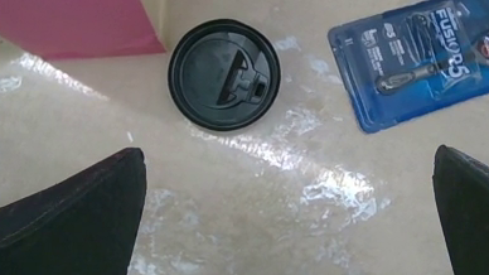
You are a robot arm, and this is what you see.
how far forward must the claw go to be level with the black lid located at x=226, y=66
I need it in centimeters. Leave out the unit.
20.9

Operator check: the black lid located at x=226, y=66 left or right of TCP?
left

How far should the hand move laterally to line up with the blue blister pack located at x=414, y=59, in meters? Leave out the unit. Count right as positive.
+0.114

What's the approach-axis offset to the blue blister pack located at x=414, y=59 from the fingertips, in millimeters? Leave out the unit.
244

